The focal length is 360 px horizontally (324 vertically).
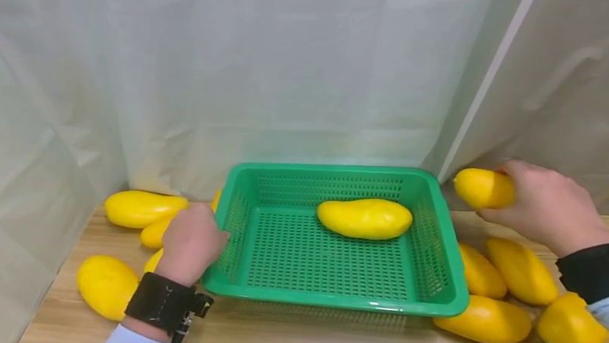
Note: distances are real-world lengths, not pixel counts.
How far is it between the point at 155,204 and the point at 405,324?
1.593ft

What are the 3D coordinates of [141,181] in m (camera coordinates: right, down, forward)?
(-0.310, 0.021, 0.656)

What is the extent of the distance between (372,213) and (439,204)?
3.97 inches

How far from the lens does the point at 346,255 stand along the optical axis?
2.059ft

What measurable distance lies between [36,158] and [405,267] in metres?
0.617

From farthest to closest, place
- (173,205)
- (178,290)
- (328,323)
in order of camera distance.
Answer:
(173,205) > (328,323) > (178,290)

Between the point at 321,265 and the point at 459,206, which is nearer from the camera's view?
the point at 321,265

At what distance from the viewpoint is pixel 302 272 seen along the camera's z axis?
1.962 ft

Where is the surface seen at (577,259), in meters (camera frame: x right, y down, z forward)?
(0.271, 0.098, 0.402)

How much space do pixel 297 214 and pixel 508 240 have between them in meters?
0.334

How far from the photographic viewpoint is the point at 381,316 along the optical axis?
56.0 centimetres

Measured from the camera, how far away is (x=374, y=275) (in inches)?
23.67

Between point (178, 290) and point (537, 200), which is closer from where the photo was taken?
point (178, 290)

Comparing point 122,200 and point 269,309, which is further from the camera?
point 122,200

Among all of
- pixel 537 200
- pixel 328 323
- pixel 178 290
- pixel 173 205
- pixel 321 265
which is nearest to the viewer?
pixel 178 290

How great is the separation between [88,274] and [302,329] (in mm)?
338

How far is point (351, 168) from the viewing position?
2.093 feet

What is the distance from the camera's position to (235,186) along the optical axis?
615mm

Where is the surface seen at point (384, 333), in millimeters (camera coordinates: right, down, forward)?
(114, 261, 544)

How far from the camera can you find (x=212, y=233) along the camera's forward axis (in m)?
0.438

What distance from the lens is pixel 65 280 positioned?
1.885ft

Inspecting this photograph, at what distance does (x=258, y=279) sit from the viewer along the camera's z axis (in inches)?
22.96

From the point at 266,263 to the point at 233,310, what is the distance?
0.321 ft
